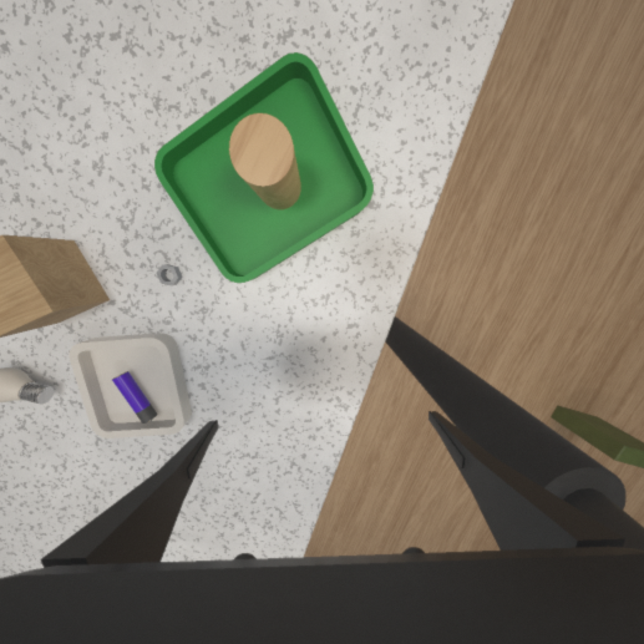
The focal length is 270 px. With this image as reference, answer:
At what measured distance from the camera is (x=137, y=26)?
0.654ft

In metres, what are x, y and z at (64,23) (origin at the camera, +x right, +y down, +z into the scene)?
(-0.183, -0.212, 0.198)

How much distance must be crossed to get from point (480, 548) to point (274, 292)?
1794 millimetres

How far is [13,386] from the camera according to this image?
0.232 m

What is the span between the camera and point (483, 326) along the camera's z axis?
3.584ft

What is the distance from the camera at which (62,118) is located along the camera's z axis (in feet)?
0.690

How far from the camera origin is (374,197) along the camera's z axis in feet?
0.746

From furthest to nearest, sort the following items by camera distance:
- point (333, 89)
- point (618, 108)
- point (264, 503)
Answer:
point (618, 108) → point (264, 503) → point (333, 89)

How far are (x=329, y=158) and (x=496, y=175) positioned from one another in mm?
1032

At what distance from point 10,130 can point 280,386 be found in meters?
0.296

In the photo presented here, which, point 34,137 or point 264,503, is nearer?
point 34,137

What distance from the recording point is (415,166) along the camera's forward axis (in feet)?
0.732

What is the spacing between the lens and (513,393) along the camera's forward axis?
45.60 inches

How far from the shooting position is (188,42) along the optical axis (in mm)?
202

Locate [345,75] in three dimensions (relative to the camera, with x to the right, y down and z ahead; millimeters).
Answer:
(18, -181, 209)

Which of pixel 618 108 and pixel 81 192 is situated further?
pixel 618 108

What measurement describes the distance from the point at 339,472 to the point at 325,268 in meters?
1.236
